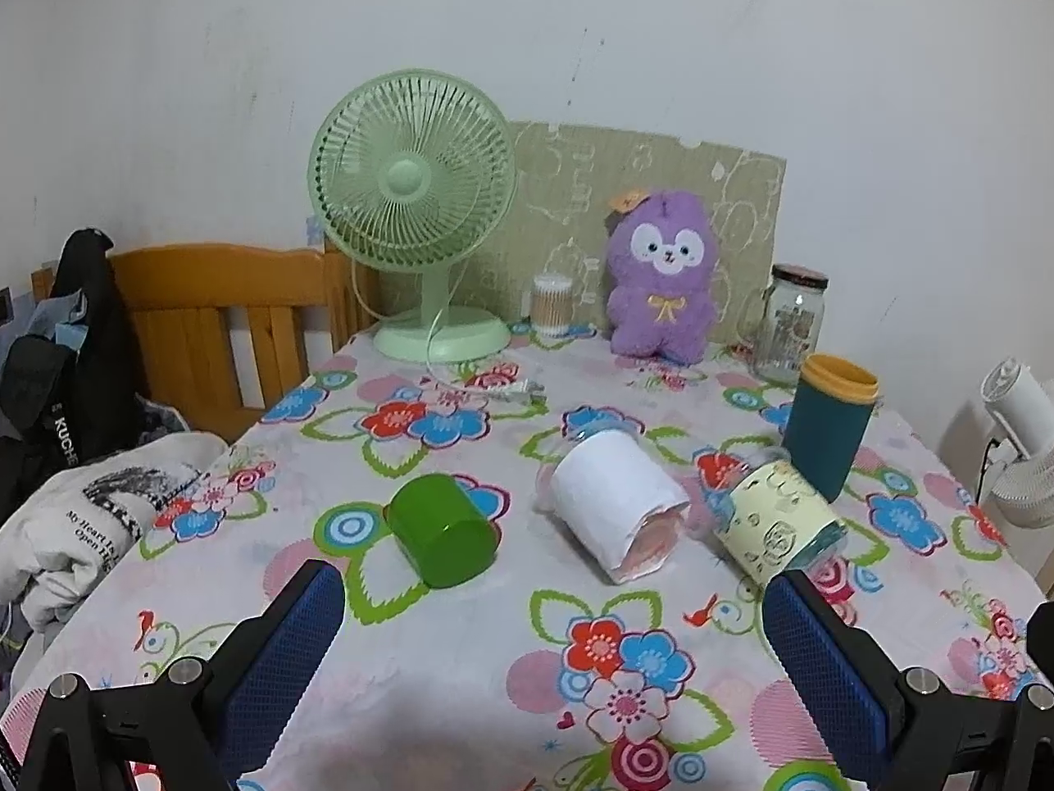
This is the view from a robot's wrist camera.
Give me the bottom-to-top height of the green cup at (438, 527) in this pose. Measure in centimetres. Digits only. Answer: 4.8
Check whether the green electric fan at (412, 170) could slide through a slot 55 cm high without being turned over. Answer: yes
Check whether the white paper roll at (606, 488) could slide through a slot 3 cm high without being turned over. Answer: no
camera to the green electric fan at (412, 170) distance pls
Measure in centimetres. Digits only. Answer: 42.9
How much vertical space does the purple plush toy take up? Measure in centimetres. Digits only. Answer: 18.9
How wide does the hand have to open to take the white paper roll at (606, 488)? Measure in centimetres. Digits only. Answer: 6.2
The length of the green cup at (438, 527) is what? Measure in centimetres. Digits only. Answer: 6.8
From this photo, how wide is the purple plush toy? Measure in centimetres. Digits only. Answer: 12.3
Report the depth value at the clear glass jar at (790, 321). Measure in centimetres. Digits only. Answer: 54.4
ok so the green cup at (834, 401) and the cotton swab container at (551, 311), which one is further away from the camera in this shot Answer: cotton swab container
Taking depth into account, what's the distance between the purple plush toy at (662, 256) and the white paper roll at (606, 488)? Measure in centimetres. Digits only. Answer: 39.8
